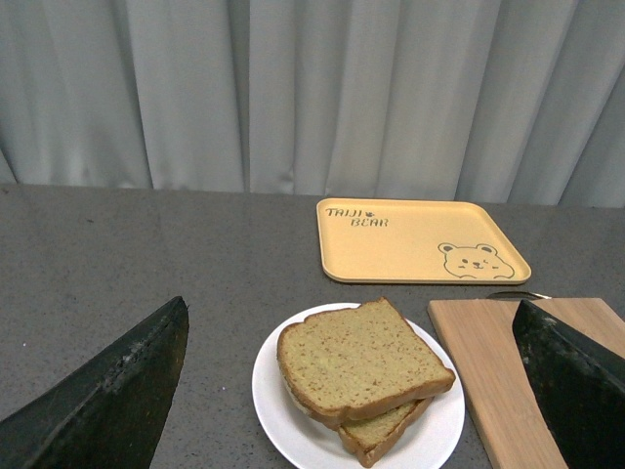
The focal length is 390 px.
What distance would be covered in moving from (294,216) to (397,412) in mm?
415

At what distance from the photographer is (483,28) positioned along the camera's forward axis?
597 mm

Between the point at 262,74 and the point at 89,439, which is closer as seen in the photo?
the point at 89,439

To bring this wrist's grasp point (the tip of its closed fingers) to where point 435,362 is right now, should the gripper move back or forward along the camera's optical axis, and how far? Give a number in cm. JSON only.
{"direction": "forward", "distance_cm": 25.3}

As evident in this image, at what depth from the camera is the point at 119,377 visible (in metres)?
0.070

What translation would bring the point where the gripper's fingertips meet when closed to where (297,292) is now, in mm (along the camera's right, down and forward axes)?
(-30, 50, 415)

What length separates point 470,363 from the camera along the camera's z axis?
416 mm

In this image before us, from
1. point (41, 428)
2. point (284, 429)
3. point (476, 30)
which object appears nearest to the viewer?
point (41, 428)

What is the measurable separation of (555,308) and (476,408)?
21.5 centimetres

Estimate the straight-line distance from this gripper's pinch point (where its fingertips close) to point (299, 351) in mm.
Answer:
255

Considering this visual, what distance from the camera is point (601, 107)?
677 millimetres

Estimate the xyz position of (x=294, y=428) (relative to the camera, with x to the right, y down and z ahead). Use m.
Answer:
(-0.015, 0.162, 0.335)

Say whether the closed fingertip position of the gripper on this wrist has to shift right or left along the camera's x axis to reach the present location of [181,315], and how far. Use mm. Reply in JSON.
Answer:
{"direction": "left", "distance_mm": 42}

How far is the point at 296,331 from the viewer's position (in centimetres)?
36.3

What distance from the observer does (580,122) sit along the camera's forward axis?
693 mm

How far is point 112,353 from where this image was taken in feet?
0.248

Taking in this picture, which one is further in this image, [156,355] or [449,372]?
[449,372]

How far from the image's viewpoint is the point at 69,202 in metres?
0.686

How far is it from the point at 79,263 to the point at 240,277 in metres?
0.230

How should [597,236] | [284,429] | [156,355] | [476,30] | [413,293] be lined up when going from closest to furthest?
[156,355] < [284,429] < [413,293] < [476,30] < [597,236]

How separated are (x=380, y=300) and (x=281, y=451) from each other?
0.181 metres

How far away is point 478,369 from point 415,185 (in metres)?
0.420

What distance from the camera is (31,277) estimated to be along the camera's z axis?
0.513 m

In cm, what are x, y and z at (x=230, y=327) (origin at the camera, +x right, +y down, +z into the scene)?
(-9.5, 10.2, 45.8)

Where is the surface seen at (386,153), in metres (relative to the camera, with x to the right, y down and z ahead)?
(0.136, -0.159, 0.717)

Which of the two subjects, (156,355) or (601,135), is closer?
(156,355)

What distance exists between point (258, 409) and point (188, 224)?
1.278 feet
